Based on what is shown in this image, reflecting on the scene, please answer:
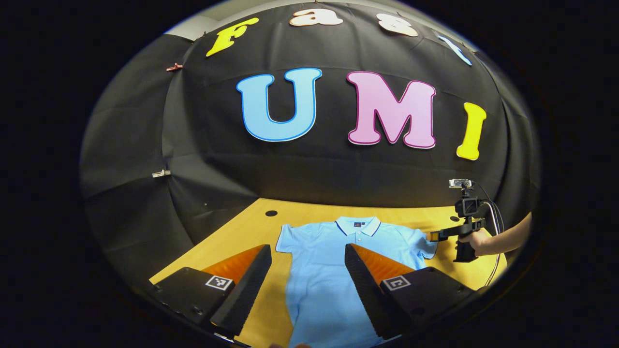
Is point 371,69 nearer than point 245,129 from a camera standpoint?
Yes

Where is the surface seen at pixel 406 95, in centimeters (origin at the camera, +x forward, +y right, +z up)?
(38.9, 34.4, 32.5)

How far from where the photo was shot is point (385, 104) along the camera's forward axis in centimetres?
42.1

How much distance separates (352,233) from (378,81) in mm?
593

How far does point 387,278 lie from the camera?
0.07 metres

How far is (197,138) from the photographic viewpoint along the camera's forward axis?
1.899ft

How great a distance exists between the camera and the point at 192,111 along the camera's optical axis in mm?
527

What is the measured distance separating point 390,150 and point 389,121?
0.12m

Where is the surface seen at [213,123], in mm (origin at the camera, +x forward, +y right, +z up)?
(543, -413, 264)

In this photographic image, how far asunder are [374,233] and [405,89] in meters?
0.58

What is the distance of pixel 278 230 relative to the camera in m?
0.49

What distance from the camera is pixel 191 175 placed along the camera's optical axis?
59.1cm

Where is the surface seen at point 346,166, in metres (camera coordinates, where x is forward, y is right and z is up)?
(0.554, 0.141, 0.042)

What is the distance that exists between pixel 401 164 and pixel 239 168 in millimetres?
668

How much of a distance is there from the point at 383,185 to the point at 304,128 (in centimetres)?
38.8

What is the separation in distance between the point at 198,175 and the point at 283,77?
24.35 inches

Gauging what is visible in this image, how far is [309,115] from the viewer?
486mm

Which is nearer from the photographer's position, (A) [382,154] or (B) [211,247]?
(B) [211,247]

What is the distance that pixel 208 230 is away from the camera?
668 millimetres

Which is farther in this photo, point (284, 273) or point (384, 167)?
point (384, 167)

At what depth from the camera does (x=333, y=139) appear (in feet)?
1.68
